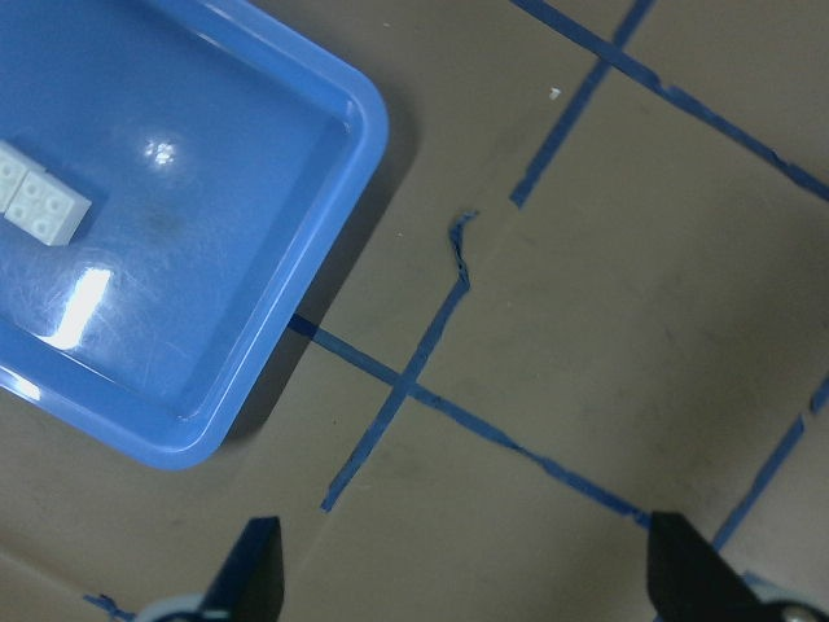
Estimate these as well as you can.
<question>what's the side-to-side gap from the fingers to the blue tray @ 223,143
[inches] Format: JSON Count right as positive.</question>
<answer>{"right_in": -5.2}</answer>
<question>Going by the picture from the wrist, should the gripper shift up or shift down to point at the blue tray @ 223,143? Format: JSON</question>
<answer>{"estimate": "up"}</answer>
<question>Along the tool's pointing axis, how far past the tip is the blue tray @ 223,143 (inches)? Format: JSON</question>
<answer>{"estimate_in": 8.6}</answer>
